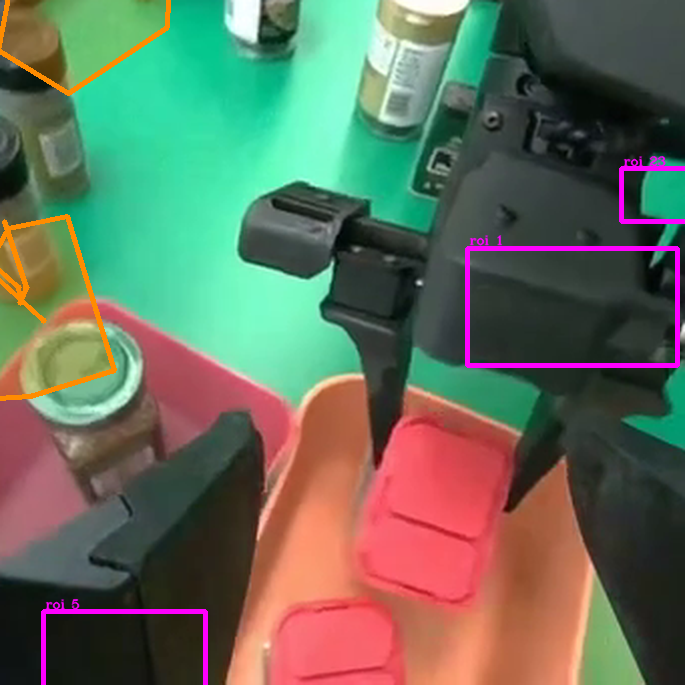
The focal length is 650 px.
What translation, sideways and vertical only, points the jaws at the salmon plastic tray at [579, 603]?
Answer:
3.3 inches to the right, then 5.6 inches down
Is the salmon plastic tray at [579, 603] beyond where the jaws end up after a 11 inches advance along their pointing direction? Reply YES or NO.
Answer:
NO
